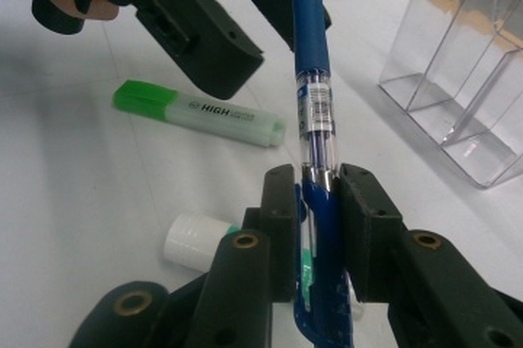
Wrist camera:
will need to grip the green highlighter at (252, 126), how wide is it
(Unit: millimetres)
22 millimetres.
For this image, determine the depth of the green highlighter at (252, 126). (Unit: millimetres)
208 millimetres.
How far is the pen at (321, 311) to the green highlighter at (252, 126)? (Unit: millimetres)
145 millimetres.
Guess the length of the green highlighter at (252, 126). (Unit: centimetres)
11.8 centimetres.
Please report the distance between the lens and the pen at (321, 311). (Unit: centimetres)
8.4 centimetres.
